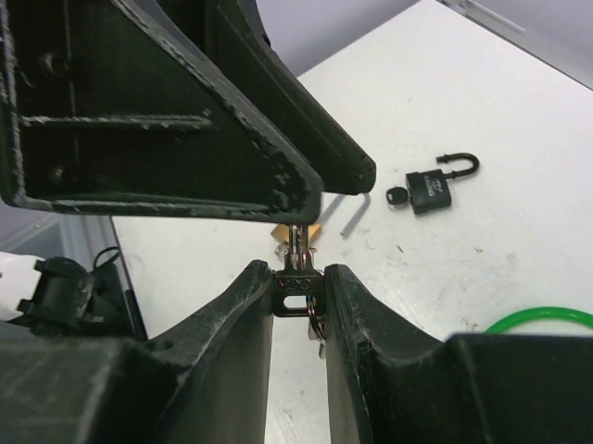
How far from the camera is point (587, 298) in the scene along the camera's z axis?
1.373 feet

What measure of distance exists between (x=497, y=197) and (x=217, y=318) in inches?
19.70

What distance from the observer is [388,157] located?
585 millimetres

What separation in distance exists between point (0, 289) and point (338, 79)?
57.1 cm

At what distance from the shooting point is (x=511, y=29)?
0.647 meters

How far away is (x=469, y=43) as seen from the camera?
2.143ft

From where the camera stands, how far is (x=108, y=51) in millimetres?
104

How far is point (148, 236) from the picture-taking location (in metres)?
0.646

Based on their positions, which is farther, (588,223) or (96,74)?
(588,223)

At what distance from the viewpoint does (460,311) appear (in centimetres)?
45.0

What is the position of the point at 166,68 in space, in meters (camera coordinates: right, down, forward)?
(-0.032, -0.038, 0.101)

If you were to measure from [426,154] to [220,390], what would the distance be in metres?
0.556

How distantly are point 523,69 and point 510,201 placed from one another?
0.238 meters

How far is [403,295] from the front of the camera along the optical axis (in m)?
0.479

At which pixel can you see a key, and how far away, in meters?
(297, 292), 0.135 meters

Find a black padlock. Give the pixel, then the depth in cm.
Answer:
(431, 190), 51.0 cm

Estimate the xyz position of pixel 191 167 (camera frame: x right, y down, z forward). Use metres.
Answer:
(-0.027, -0.014, 0.105)

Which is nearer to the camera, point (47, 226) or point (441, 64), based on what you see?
point (441, 64)

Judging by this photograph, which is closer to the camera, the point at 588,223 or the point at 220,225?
the point at 588,223
